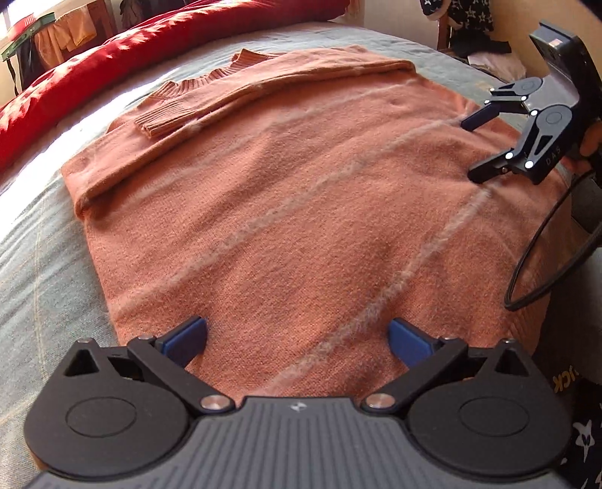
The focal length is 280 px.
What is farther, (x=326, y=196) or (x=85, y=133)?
(x=85, y=133)

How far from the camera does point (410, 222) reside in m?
0.176

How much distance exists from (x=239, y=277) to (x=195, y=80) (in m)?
0.350

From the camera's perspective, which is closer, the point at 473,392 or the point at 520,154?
the point at 473,392

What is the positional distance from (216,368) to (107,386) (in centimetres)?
7.5

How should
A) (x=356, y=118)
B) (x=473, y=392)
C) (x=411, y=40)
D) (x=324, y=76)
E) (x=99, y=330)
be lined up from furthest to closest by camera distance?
1. (x=411, y=40)
2. (x=324, y=76)
3. (x=356, y=118)
4. (x=99, y=330)
5. (x=473, y=392)

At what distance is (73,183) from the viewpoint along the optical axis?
21.1 centimetres

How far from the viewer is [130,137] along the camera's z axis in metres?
0.252

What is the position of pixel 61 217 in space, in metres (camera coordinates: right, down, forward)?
(-0.244, -0.038, 0.211)

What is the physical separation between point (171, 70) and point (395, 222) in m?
0.550

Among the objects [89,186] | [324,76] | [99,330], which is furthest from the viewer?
[324,76]

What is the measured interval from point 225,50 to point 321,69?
332mm

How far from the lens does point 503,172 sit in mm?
186

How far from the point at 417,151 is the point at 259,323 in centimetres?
19.7

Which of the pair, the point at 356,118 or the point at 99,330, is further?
the point at 356,118

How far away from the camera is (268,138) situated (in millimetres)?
225

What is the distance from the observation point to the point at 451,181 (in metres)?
0.202

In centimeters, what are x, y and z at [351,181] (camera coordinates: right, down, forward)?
(4.1, -5.4, 20.2)

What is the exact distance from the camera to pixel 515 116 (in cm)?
31.9

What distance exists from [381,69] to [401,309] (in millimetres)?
340

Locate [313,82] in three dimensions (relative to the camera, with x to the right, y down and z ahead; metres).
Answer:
(0.020, -0.207, 0.292)

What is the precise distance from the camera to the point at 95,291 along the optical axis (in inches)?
6.46

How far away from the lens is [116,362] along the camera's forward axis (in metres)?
0.079
